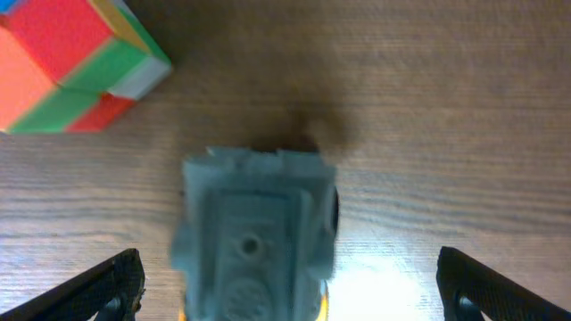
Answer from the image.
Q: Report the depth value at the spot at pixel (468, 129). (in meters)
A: 0.143 m
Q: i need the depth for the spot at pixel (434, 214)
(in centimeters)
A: 14.9 cm
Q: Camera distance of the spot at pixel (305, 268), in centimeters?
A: 7.9 cm
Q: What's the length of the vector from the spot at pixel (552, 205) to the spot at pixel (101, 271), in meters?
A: 0.203 m
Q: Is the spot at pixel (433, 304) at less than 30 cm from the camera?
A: Yes
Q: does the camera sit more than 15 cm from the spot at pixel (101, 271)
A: No
